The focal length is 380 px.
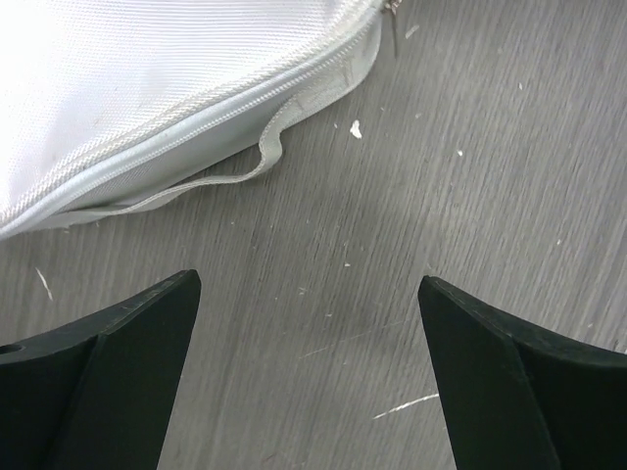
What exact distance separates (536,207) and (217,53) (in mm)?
192

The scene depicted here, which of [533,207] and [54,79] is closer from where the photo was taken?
[54,79]

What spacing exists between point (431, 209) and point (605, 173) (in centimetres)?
9.9

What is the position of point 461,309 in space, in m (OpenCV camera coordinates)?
(0.041, 0.020, 0.107)

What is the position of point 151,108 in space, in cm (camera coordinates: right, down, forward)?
(-6.4, -5.0, 14.9)

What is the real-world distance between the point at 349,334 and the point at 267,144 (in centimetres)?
12.8

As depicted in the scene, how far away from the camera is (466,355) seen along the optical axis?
10.4 cm

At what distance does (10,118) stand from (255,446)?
234 mm

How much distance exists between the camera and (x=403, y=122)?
0.23m

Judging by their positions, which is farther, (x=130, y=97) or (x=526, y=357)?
(x=130, y=97)

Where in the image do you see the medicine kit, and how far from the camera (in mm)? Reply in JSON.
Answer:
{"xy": [146, 88], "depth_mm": 150}

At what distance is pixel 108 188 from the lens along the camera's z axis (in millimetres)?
170

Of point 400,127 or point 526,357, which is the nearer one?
point 526,357

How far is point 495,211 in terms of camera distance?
0.23 meters

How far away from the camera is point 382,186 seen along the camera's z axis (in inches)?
9.19

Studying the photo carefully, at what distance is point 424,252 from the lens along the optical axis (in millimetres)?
234

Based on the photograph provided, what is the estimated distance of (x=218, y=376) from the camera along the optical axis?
0.846ft

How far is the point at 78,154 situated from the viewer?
15.1 cm
